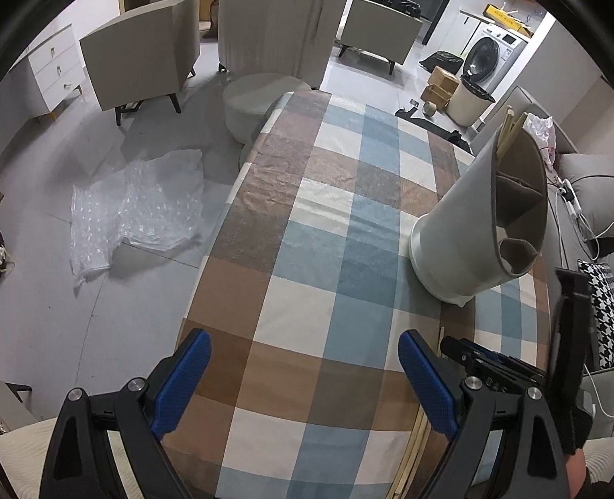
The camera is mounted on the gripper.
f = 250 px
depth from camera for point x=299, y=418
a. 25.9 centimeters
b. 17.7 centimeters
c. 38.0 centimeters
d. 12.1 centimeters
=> b
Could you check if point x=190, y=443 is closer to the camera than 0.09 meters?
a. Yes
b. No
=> b
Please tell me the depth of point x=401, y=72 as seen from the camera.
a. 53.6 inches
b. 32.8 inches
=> a
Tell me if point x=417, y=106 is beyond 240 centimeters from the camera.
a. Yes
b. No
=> b
